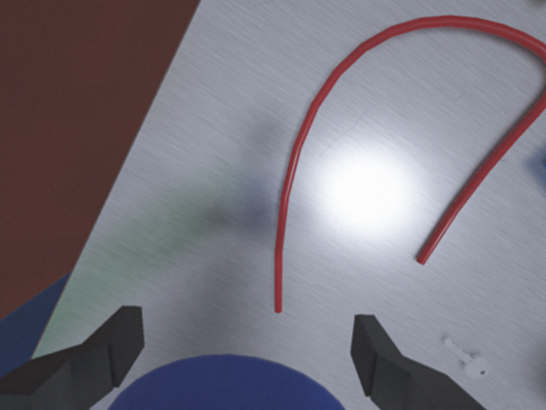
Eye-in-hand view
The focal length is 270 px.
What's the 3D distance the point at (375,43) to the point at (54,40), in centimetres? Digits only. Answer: 93.5
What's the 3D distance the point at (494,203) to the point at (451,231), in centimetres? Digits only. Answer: 3.5
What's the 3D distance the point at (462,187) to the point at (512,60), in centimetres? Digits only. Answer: 8.3
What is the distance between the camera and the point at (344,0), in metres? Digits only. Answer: 0.158
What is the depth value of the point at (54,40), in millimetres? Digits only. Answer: 730
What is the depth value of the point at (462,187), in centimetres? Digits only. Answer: 18.8
